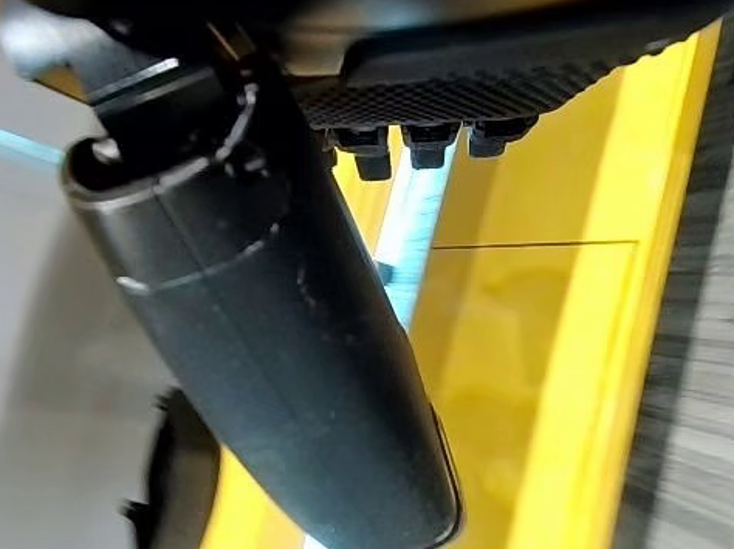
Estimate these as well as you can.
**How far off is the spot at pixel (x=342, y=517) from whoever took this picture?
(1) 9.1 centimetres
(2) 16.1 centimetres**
(1)

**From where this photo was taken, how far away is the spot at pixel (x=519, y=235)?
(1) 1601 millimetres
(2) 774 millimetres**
(2)

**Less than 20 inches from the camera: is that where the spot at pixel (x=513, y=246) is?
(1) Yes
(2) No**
(2)

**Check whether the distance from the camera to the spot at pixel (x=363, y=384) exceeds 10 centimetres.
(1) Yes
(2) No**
(2)

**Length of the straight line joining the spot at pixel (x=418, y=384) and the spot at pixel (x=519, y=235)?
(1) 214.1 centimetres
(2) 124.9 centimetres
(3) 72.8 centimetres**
(3)

